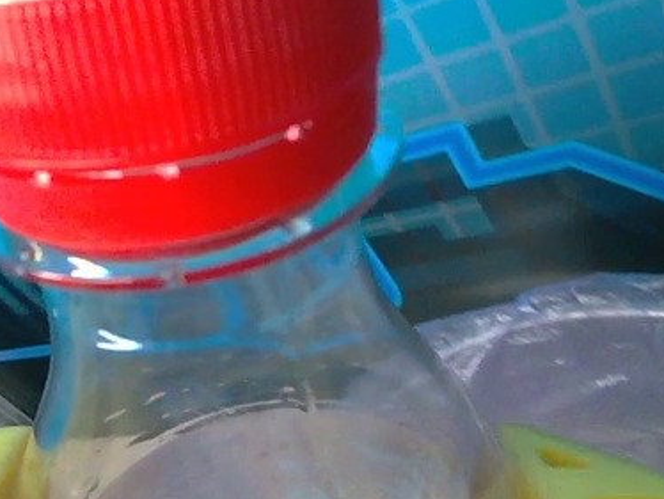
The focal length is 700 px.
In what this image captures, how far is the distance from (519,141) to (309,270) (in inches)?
13.91

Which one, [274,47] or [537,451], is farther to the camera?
[537,451]

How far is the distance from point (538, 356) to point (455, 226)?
16.9 centimetres

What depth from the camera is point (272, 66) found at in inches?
2.45

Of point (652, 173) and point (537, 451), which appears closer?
point (537, 451)

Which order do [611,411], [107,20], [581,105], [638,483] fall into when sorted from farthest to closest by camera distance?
[581,105]
[611,411]
[638,483]
[107,20]

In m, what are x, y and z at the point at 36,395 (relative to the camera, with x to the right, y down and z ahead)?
(-0.388, 0.192, 0.883)

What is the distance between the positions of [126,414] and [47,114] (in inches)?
1.26

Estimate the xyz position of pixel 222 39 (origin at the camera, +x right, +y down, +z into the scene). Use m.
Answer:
(-0.010, -0.018, 0.059)

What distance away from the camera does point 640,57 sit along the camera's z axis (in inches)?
13.78

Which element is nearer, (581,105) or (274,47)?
(274,47)

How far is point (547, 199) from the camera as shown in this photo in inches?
16.98

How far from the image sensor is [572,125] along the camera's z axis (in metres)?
0.388

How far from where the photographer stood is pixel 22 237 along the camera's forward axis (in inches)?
2.77

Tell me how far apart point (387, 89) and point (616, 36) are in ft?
0.388

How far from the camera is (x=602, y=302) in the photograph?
0.287 metres

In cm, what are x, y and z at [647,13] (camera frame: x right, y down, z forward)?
(14.5, -11.0, 33.2)

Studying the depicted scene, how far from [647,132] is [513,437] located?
33.4 cm

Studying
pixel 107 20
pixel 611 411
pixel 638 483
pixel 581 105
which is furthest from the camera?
pixel 581 105

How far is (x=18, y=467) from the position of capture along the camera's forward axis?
0.254ft

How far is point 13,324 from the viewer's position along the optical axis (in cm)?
74.5

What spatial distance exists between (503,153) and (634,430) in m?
0.163

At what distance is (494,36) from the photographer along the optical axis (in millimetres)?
359
